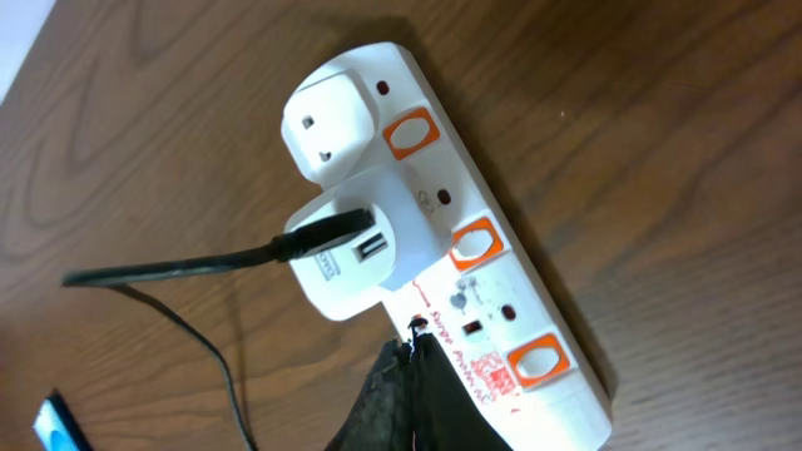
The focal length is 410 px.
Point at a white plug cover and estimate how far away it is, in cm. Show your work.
Pixel: (330, 118)
Edges: (310, 86), (352, 166)
Apparent size = √((352 − 310)² + (166 − 86)²) = 90 px
Real size ≈ 4.3 cm
Distance = focal length × real size / apparent size = 410 × 4.3 / 90 = 19.6 cm
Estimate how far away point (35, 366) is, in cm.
44.4
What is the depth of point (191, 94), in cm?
27.0
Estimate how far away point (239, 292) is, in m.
0.28
